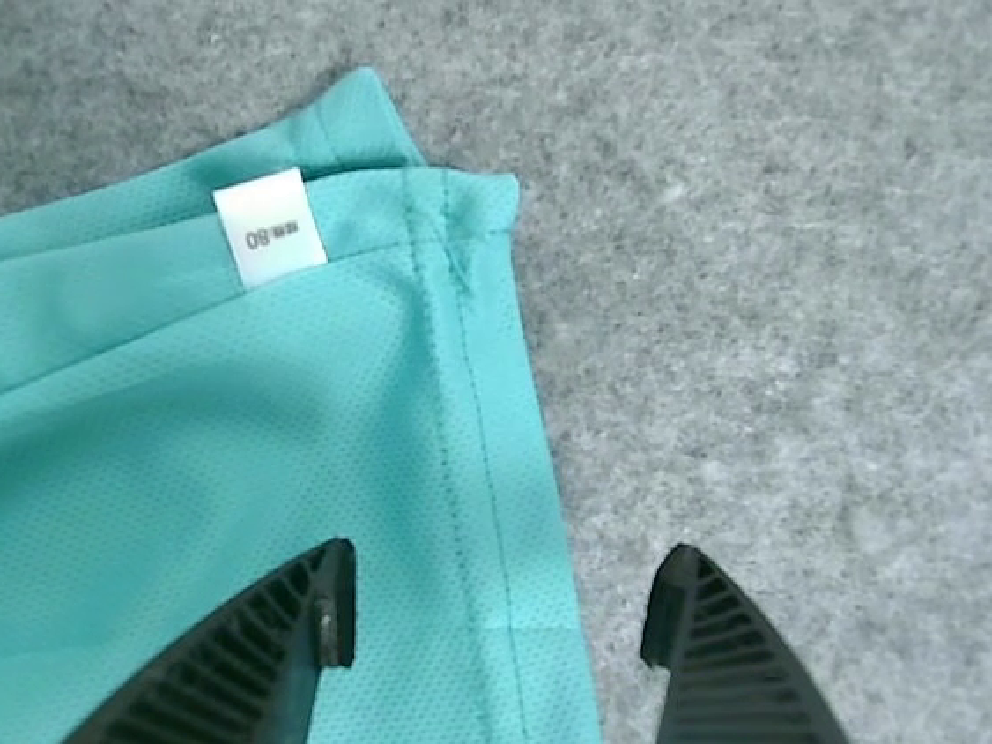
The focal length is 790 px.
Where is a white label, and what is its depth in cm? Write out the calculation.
Position in the image: (266, 212)
Edge pixels: (254, 180), (285, 272)
Apparent span = sqrt((285 - 254)**2 + (272 - 180)**2) = 97 px
Actual span ~ 1.9 cm
Depth = focal length * actual span / apparent span = 790 * 1.9 / 97 = 15.5 cm
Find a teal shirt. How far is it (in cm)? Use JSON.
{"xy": [117, 431], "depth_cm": 15.6}
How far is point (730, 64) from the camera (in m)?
0.158
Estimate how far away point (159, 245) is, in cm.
15.6
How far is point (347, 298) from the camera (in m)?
0.156
